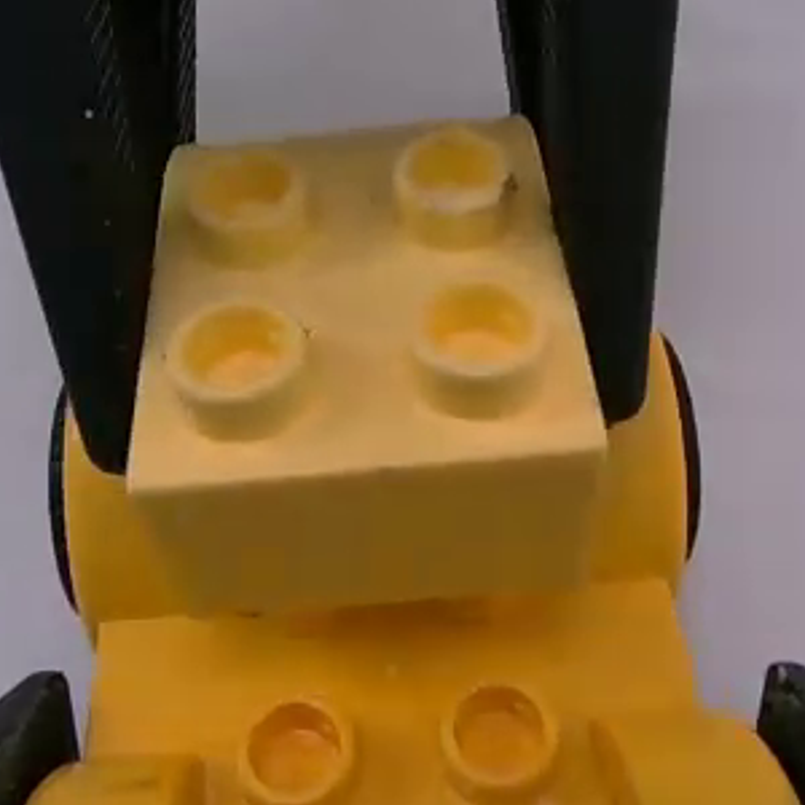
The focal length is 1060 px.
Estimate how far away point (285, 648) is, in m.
0.093
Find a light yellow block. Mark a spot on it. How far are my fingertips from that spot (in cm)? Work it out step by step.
Where the fingertips would meet: at (424, 731), depth: about 9.5 cm
Light yellow block: at (368, 425), depth: about 7.6 cm
Forward = object depth - fingertip depth = 7.6 - 9.5 = -1.9 cm
Right of the fingertips: about -0.4 cm
Down from the fingertips: about -2.9 cm
Straight-line distance = sqrt(forward^2 + right^2 + down^2) = sqrt((-1.9)^2 + (-0.4)^2 + (-2.9)^2) = 3.5 cm
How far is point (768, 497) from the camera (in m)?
0.123
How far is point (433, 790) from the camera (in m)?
0.085
